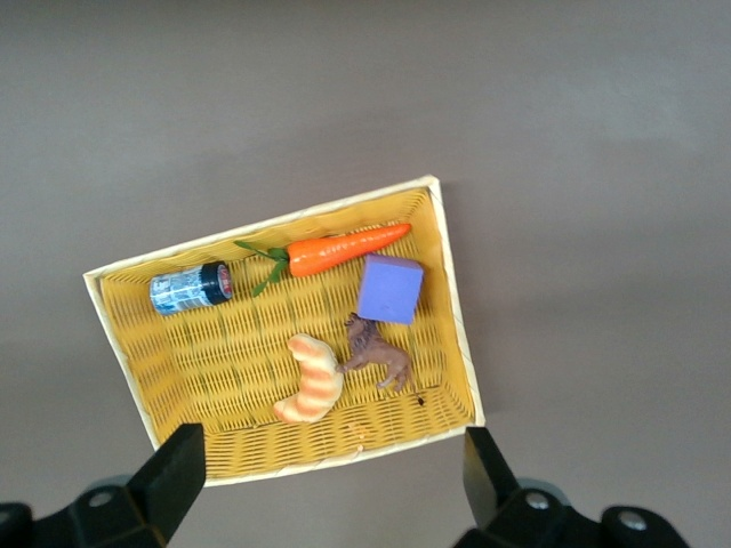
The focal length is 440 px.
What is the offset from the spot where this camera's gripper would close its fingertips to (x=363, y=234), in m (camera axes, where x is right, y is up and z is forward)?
(0.006, 0.106, 0.334)

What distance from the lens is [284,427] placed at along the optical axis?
0.567m

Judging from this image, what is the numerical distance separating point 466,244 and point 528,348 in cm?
15.3

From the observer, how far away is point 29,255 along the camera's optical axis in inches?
21.04

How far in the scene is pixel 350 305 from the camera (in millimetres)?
538

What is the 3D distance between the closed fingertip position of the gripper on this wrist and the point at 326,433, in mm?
406

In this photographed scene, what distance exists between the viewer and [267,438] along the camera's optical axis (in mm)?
560

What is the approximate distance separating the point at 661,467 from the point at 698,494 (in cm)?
6.4

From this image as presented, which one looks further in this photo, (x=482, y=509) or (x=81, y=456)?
(x=81, y=456)

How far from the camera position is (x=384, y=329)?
0.540 m

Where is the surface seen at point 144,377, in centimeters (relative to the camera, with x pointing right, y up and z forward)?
(-26.3, -11.9, 51.5)

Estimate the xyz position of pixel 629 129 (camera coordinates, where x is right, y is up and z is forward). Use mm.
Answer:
(296, 166, 496)

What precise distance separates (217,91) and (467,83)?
0.280 meters

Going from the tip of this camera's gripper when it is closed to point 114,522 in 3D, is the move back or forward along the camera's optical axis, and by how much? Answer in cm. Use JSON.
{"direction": "back", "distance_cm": 6.6}

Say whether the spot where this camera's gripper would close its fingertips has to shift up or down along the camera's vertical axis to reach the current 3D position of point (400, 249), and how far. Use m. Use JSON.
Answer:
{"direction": "up", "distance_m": 0.091}

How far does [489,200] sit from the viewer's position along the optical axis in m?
0.513

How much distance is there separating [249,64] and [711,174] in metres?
0.539

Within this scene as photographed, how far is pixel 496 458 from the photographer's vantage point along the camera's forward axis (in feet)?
0.407

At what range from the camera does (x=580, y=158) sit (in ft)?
1.648

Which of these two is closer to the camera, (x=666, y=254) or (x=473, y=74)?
(x=473, y=74)

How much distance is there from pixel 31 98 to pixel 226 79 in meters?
0.226

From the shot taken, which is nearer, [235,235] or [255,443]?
[235,235]

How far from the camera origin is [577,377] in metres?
0.552

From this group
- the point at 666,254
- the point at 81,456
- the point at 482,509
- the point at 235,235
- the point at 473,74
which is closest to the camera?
the point at 482,509

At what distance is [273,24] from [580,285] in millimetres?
463

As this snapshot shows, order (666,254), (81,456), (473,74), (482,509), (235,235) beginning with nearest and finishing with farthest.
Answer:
(482,509)
(235,235)
(473,74)
(666,254)
(81,456)

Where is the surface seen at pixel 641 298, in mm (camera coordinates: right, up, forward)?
(331, -28, 532)
